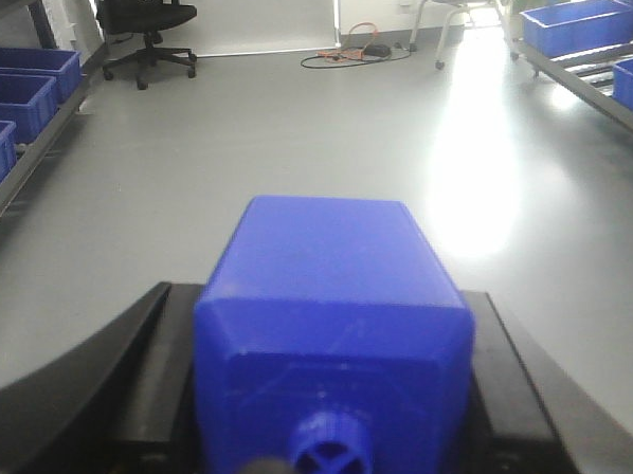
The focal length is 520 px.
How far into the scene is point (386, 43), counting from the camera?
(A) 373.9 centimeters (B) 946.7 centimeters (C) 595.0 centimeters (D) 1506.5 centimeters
A
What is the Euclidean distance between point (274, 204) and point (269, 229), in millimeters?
14 millimeters
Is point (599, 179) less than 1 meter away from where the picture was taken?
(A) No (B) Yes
A
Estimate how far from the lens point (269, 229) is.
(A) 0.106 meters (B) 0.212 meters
A
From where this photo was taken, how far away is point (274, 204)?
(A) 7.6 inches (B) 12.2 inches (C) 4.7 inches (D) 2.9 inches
C
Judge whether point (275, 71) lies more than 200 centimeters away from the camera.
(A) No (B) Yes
B
